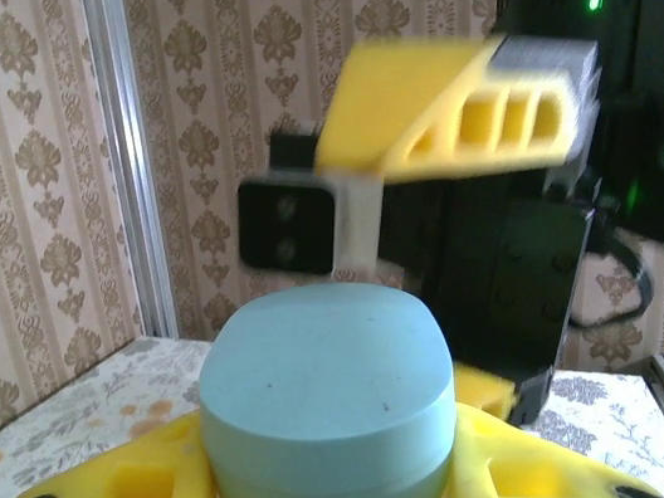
1. Report the depth value at the spot at pixel <118, 384>. Measure in inches. Roughly is fine. Number only.
25
2. Need the camera-distance difference: the spot at pixel <59, 205> minus the spot at pixel <571, 43>. Measure in inches. Roughly is fine. Number only.
18
3. So how far is the spot at pixel <59, 205> from the case at <327, 409> (inches)? Roughly is fine. Number only.
27
4. From the camera's point of view, is the case at <327, 409> more than 2 in away? (Y/N)
Y
